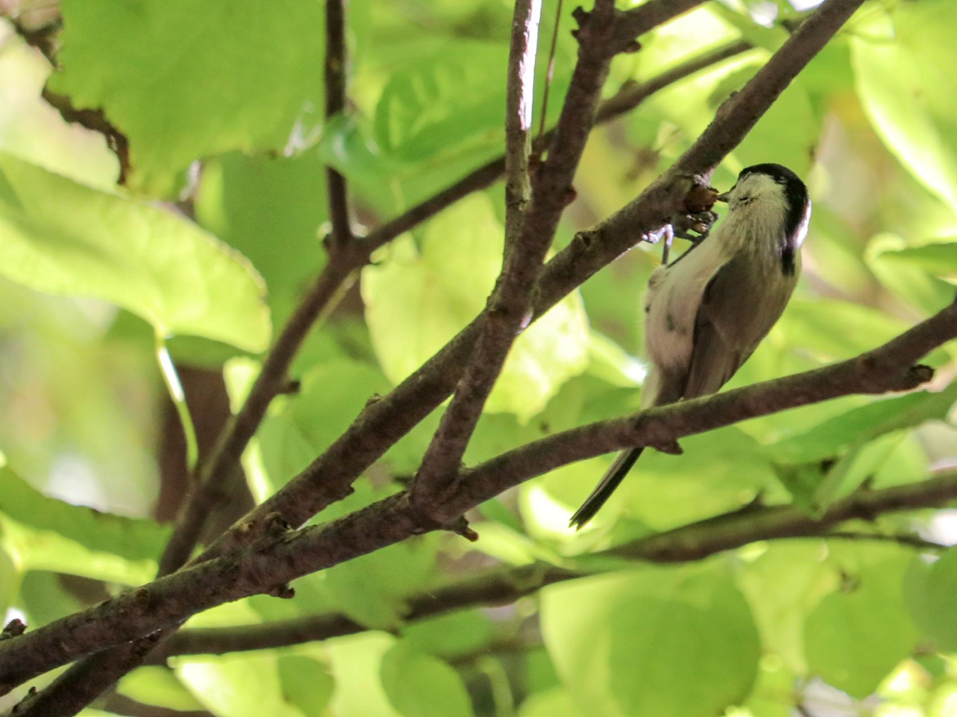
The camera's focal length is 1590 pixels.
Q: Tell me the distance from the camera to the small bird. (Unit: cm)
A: around 43 centimetres
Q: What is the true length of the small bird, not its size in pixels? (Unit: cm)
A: around 11 centimetres
